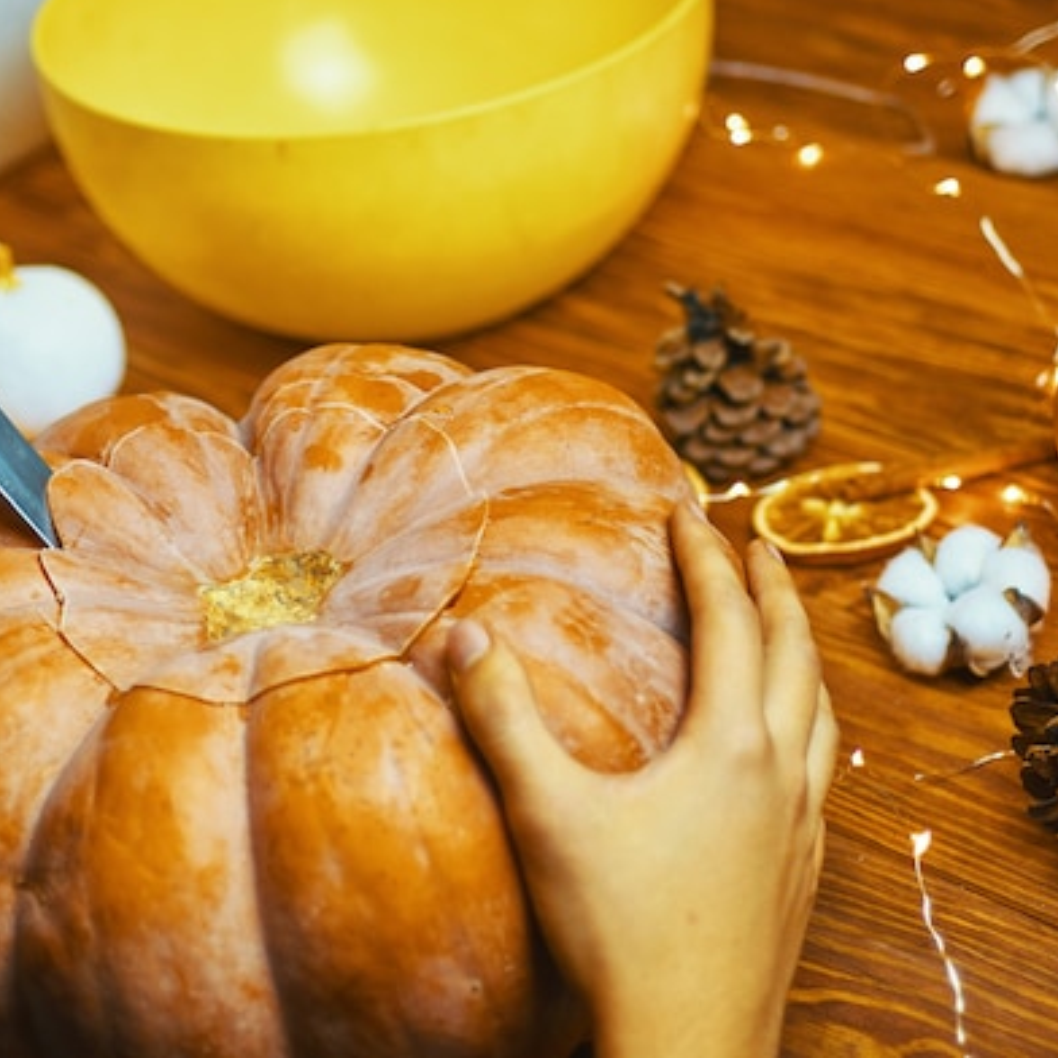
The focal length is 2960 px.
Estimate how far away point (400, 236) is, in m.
1.142
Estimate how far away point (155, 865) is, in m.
0.839
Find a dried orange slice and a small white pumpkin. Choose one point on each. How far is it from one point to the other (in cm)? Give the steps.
Dried orange slice: pixel (843, 514), depth ≈ 109.2 cm
Small white pumpkin: pixel (39, 338), depth ≈ 113.9 cm
Difference in the image plane ≈ 31.1 cm
Depth difference = 113.9 - 109.2 = 4.7 cm
Straight-line distance = √(difference in the image plane² + depth difference²) = √(31.1² + 4.7²) = 31.5 cm
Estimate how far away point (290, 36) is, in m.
1.343
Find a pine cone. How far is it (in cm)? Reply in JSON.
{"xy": [732, 392], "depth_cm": 110.8}
